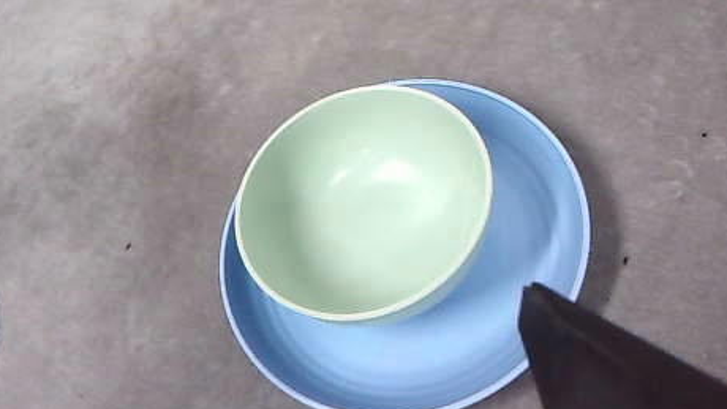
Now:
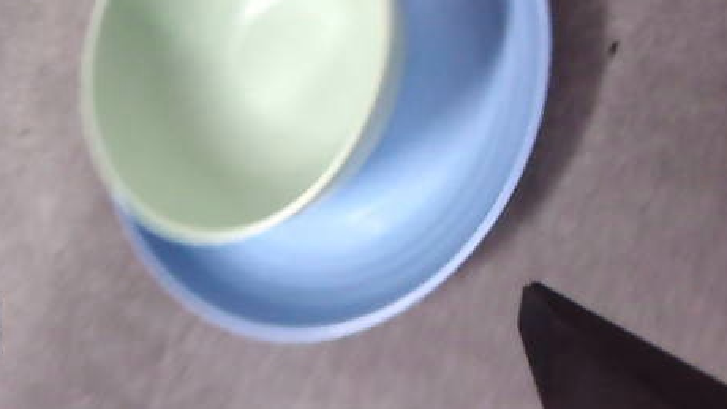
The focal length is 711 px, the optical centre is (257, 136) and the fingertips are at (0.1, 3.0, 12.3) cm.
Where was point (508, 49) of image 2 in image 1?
[553, 244]
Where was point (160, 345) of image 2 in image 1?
out of view
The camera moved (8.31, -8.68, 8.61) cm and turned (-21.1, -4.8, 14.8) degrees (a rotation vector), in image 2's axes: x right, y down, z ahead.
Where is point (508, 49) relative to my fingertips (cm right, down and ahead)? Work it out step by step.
Match in image 1: (553, 244)
Lens distortion: small
With the camera's turn undone = (553, 244) rotated by (21.1, 4.8, -14.8) degrees = (621, -114)
Disparity in y = -114 - 49 = -163 px
Pixels from centre = -114 - 136 = -250 px
Depth = (focal length · move down - pixels from centre · move ahead) / disparity = (711 · (-8.68) - (-250) · 8.61) / (-163) = (-6171.48 - (-2152.5)) / (-163) = -4018.98 / (-163) = 24.7 cm
Right of the camera = (x - centre x) · depth / focal length = (508 - 257) · 24.7 / 711 = 8.7 cm
Down from the camera = (y - centre y) · depth / focal length = (49 - 136) · 24.7 / 711 = -3.0 cm
From the fingertips = (right, down, depth) - fingertips = (8.7, -3.0, 24.7) - (0.1, 3.0, 12.3) = (8.6, -6.0, 12.4) cm
Between the fingers? no
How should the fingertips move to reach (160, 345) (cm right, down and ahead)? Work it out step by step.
Match in image 1: out of view, so can't triangulate
Depth by eye ≈ 33.1 cm
Right of the camera = (x - centre x) · depth / focal length = (160 - 257) · 33.1 / 711 = -4.5 cm
Down from the camera = (y - centre y) · depth / focal length = (345 - 136) · 33.1 / 711 = 9.7 cm
From the fingertips = (right, down, depth) - fingertips = (-4.5, 9.7, 33.1) - (0.1, 3.0, 12.3) = (-4.6, 6.7, 20.8) cm
Between the fingers? no
